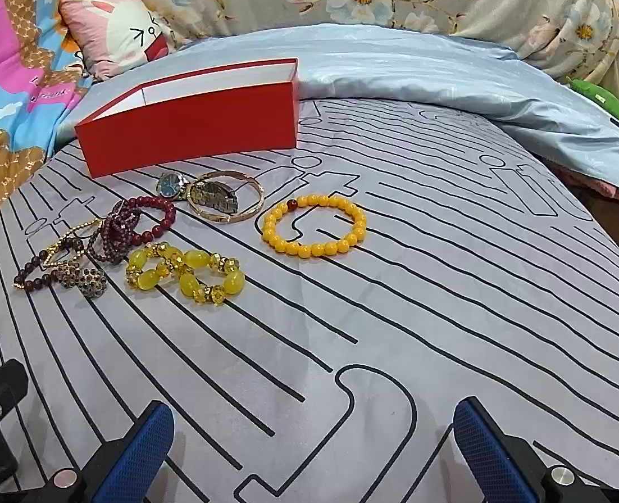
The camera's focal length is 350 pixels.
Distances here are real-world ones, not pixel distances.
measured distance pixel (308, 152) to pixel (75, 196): 241 mm
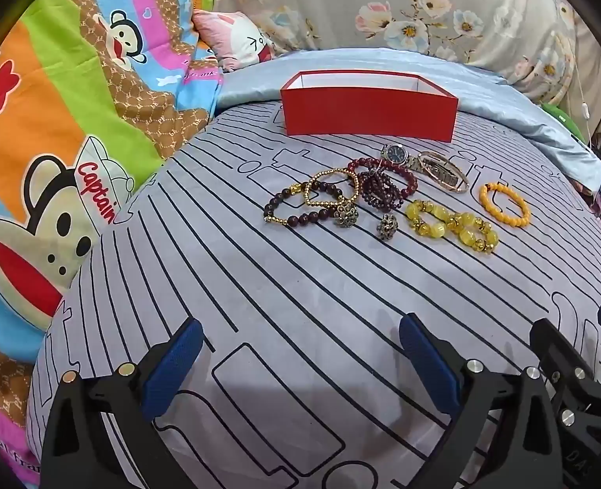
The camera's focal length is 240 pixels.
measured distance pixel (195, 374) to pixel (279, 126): 332 mm
